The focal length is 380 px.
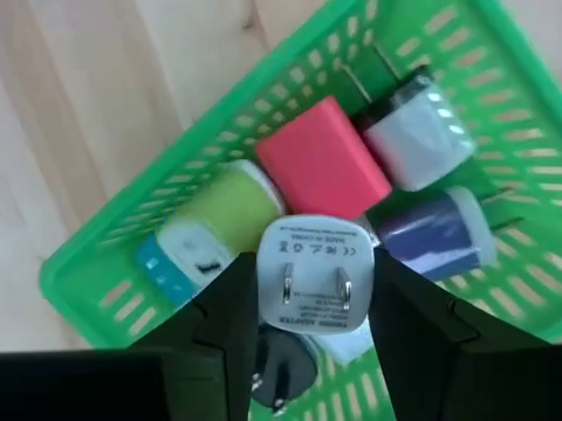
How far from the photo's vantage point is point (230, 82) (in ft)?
0.51

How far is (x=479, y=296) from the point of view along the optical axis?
0.13 metres

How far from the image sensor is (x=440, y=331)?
0.06 metres

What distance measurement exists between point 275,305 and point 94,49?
0.13 metres

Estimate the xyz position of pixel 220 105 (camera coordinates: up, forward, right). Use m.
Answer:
(0.029, 0.106, -0.017)

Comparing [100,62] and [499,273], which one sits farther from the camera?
[100,62]

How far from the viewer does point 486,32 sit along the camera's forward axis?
97 mm

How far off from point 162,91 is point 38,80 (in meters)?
0.06

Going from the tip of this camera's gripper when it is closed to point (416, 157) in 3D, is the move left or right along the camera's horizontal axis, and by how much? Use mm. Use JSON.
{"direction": "right", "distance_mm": 33}

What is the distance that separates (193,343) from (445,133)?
102 mm

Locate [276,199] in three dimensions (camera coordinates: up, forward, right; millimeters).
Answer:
(4, 122, -1)

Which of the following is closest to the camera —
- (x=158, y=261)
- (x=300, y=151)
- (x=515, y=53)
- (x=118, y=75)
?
(x=515, y=53)

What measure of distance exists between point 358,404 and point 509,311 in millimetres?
63

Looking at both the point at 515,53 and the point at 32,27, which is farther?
the point at 32,27

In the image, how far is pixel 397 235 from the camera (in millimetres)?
133

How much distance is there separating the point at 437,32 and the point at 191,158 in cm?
8.3

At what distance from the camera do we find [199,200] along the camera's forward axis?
124mm

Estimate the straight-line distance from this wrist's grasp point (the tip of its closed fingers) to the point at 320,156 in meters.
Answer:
0.04

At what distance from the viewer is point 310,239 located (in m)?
0.10

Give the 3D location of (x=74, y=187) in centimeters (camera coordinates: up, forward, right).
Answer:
(1.0, 17.4, -9.4)

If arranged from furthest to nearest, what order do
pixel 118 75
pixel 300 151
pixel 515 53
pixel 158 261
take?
pixel 118 75 > pixel 158 261 > pixel 300 151 > pixel 515 53

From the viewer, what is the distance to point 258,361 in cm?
14.4

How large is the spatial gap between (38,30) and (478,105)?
0.17 meters

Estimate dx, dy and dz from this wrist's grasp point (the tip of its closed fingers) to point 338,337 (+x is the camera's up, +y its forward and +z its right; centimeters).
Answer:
(-3.0, 3.4, 1.0)

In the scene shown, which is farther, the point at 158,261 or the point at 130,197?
the point at 158,261

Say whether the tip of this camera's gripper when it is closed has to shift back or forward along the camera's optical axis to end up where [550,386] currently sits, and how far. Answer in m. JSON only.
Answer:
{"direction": "back", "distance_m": 0.068}

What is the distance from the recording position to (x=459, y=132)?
12.3 centimetres
